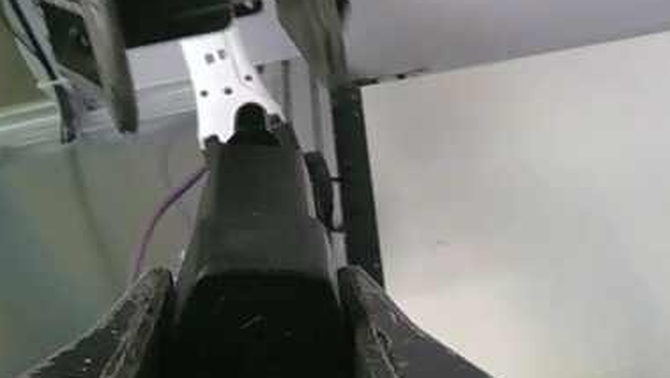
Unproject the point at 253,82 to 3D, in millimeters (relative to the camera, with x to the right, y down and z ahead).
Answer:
(-60, -78, 552)

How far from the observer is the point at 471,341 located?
1.851ft

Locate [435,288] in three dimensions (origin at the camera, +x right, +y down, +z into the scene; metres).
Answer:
(0.077, 0.078, 0.605)

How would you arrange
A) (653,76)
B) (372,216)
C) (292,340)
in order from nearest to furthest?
(292,340)
(372,216)
(653,76)

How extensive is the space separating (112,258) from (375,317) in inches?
24.11

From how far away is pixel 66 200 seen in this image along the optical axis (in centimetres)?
75.6

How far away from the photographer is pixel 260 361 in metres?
0.108

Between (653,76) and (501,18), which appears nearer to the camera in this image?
(653,76)

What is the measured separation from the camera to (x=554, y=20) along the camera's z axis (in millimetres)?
848

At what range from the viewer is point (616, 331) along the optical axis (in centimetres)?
55.1

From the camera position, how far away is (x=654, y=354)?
533mm

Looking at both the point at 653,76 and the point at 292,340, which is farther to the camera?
the point at 653,76

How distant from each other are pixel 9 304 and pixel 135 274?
0.122 m

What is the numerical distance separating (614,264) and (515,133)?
0.168 m

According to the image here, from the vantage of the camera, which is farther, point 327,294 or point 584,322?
point 584,322

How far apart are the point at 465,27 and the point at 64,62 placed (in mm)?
666

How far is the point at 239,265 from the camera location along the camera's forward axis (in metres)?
0.106

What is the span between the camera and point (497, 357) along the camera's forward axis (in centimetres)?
55.1

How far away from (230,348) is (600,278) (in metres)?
0.523

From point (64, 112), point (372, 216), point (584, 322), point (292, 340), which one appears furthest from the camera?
point (64, 112)

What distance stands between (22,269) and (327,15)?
0.598 meters

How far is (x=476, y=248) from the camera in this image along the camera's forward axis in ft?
2.049

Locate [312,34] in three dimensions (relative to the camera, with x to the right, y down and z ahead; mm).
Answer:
(-6, -39, 193)
